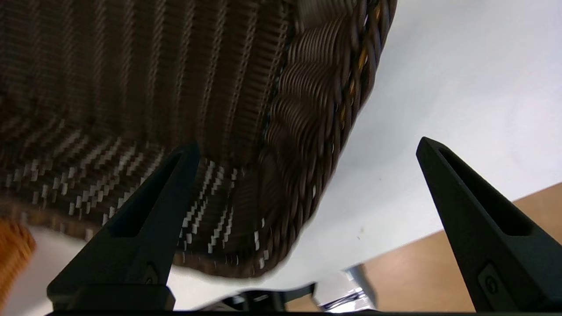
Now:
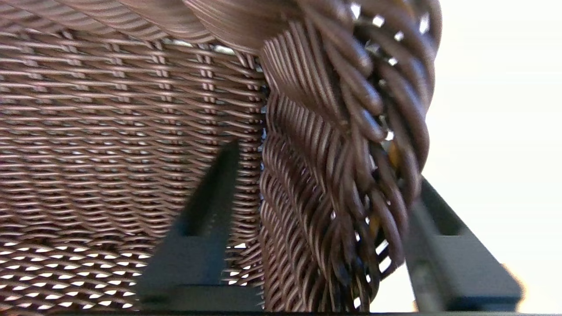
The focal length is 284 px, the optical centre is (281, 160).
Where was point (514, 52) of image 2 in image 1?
[454, 62]
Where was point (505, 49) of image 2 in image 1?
[447, 59]
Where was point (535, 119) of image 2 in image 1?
[467, 118]
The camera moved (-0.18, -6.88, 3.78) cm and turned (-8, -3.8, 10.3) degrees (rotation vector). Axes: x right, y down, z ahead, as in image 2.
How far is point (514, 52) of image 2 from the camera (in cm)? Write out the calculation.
In image 1: (454, 62)
Lens distortion: small
Without the rotation = (454, 62) rotated by (8, 3.8, -10.3) degrees = (468, -26)
Shift in y = -26 - 52 = -78 px
Pixels from centre = -26 - 160 = -186 px
Depth = (focal length · move down - pixels from centre · move ahead) / shift = (284 · (-6.88) - (-186) · 3.78) / (-78) = (-1953.92 - (-703.08)) / (-78) = -1250.84 / (-78) = 16.0 cm
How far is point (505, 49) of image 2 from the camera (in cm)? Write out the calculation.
In image 1: (447, 59)
Lens distortion: small
Without the rotation = (447, 59) rotated by (8, 3.8, -10.3) degrees = (459, -28)
Shift in y = -28 - 49 = -77 px
Pixels from centre = -28 - 160 = -188 px
Depth = (focal length · move down - pixels from centre · move ahead) / shift = (284 · (-6.88) - (-188) · 3.78) / (-77) = (-1953.92 - (-710.64)) / (-77) = -1243.28 / (-77) = 16.1 cm
